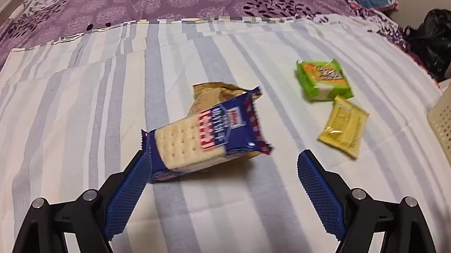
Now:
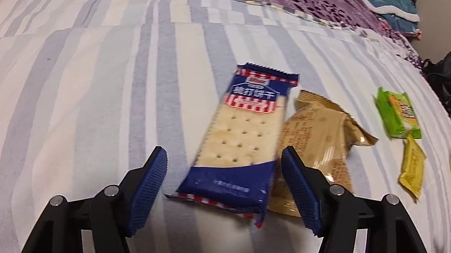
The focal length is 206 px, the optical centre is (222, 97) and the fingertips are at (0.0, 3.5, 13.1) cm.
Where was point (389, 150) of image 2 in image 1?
[306, 113]
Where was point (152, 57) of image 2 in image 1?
[110, 79]
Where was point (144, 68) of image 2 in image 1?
[105, 88]
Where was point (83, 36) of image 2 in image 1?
[72, 73]
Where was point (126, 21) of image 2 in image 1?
[103, 58]
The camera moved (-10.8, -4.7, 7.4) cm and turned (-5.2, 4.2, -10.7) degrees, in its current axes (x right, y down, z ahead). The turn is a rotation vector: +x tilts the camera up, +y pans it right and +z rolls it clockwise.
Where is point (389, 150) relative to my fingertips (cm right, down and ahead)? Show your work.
Match in image 1: (306, 113)
Lens distortion: too large to triangulate
Depth by eye ≈ 17.1 cm
Right of the camera ≈ 19.1 cm
Down from the camera ≈ 6.1 cm
Offset = (right, down, depth) - fingertips = (19.1, 6.1, 17.1) - (0.0, 3.5, 13.1) = (19.1, 2.6, 4.0) cm
Is that point where the fingertips would close? no
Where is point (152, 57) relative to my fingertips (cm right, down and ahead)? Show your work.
Match in image 1: (110, 79)
Lens distortion: too large to triangulate
Depth by eye ≈ 17.8 cm
Right of the camera ≈ -6.4 cm
Down from the camera ≈ -3.8 cm
Offset = (right, down, depth) - fingertips = (-6.4, -3.8, 17.8) - (0.0, 3.5, 13.1) = (-6.4, -7.3, 4.7) cm
Is that point where the fingertips would close? no
